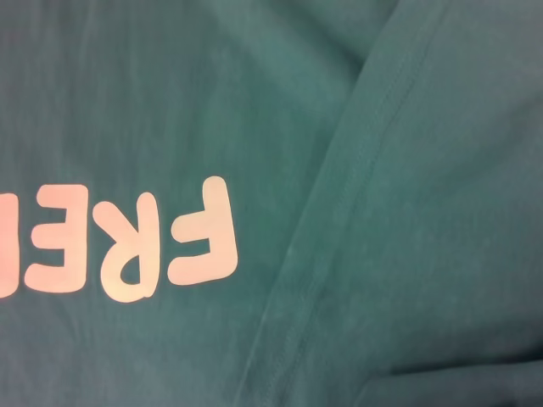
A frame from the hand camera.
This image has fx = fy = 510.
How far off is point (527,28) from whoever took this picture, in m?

Roughly 0.192 m from the viewpoint.

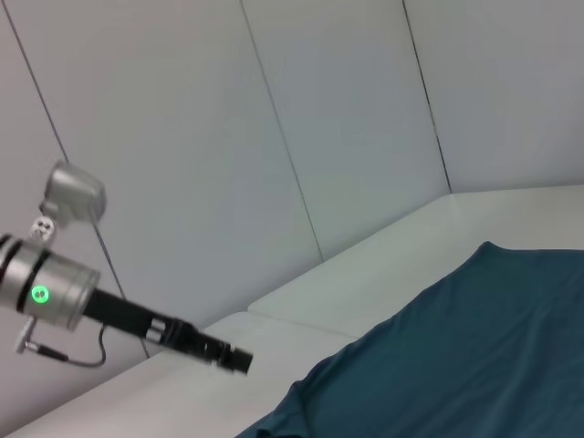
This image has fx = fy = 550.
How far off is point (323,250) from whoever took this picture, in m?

Roughly 1.124 m from the viewpoint.

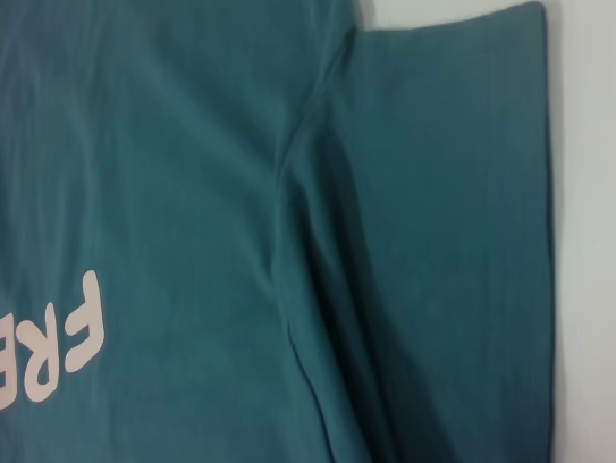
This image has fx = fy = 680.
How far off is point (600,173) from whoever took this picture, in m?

Roughly 0.214 m from the viewpoint.

